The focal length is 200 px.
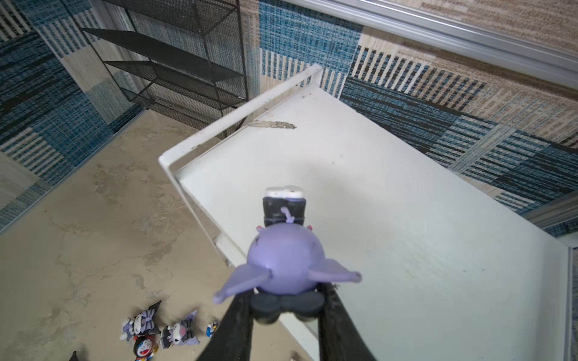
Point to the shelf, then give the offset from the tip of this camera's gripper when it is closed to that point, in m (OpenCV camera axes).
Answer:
(406, 219), offset (0.106, -0.017, 0.082)

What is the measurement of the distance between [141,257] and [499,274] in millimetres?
569

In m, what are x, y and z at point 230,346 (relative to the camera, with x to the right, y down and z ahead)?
(-0.016, 0.047, 0.061)

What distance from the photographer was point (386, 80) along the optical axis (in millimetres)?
434

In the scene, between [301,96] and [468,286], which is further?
[301,96]

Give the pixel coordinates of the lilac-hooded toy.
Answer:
[283,259]

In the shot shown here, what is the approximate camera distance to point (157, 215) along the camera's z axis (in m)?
0.497

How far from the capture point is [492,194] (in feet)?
1.752

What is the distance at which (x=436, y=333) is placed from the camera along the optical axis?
133mm

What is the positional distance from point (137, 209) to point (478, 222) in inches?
24.62

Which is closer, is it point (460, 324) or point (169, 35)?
point (460, 324)

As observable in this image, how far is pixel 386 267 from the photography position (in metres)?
0.152

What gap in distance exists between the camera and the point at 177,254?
455mm

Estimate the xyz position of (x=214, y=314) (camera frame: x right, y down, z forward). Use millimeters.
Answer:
(-142, 254, 405)

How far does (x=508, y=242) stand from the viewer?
174 millimetres

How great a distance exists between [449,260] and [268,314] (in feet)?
0.527

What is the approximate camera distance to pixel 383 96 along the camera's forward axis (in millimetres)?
461

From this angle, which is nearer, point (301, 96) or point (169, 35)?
point (301, 96)

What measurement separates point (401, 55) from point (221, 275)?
55.6 centimetres
